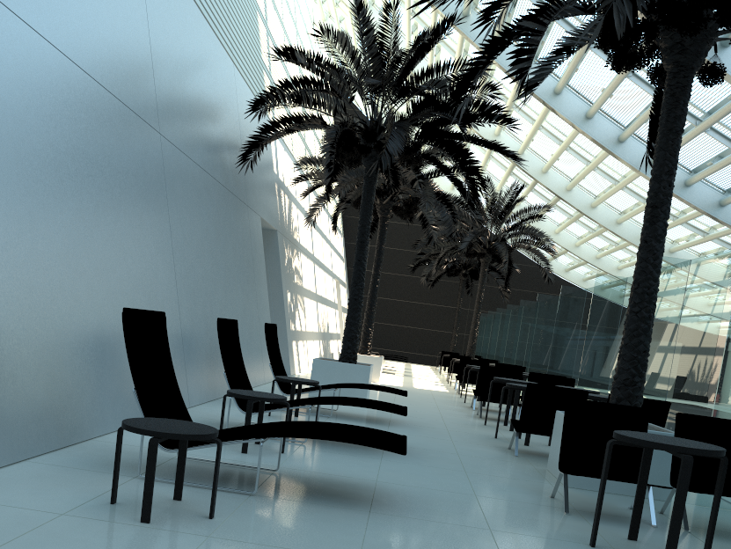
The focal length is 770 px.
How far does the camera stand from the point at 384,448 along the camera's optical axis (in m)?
5.01

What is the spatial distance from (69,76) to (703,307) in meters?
7.24

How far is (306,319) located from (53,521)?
1737cm

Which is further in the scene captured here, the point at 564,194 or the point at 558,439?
the point at 564,194

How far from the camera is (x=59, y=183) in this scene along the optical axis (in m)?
6.48

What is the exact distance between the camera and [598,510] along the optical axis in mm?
4864

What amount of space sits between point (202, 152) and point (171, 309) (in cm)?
328

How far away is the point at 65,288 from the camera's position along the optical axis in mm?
6275

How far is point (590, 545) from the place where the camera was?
4875mm

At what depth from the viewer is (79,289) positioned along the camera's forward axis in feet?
21.5

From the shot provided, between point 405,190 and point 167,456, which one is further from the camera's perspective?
point 405,190

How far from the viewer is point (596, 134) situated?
1954cm

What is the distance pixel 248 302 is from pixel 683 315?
7.12m

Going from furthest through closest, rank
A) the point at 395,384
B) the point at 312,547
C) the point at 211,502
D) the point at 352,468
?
the point at 395,384, the point at 352,468, the point at 211,502, the point at 312,547

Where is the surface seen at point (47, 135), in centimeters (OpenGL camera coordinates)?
(-255, 109, -639)

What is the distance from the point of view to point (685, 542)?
537 centimetres

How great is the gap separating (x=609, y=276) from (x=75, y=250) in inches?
354

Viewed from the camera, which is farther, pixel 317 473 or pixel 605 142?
pixel 605 142

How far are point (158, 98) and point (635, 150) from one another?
43.6ft

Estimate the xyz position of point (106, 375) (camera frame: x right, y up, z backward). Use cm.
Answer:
(-234, -90, -685)

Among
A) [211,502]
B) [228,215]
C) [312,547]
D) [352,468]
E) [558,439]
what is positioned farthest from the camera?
[228,215]

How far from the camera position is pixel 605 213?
83.4ft

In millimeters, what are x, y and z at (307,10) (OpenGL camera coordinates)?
(-2168, 9515, -30574)
